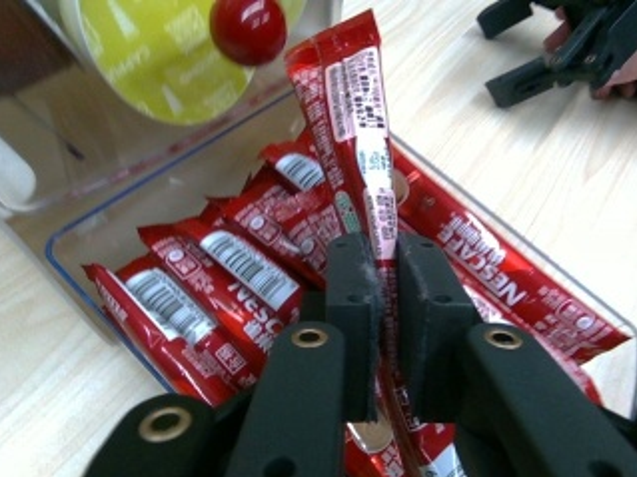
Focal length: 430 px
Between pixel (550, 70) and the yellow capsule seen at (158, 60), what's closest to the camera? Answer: The yellow capsule seen at (158, 60)
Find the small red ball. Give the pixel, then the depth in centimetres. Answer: (248, 28), 9.6 cm
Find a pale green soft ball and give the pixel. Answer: I don't see any pale green soft ball in this image.
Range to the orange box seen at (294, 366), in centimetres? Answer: I can't answer that: there isn't an orange box in the photo.
